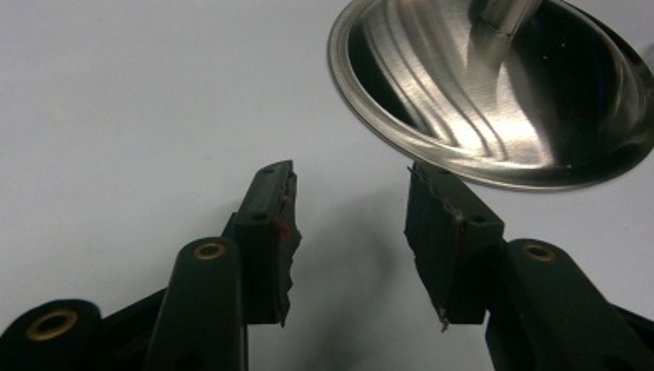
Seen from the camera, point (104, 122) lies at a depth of 0.139 meters.
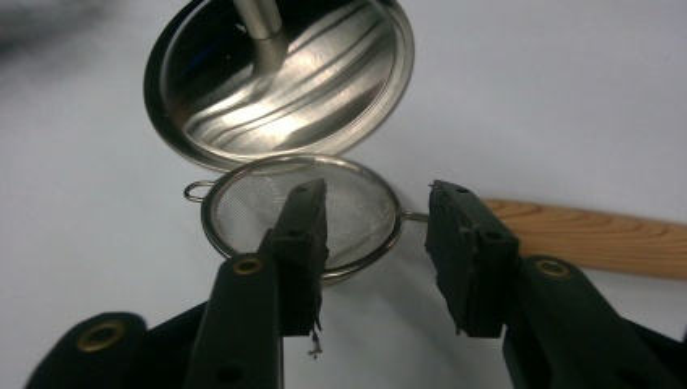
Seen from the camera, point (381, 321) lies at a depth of 0.134 meters.
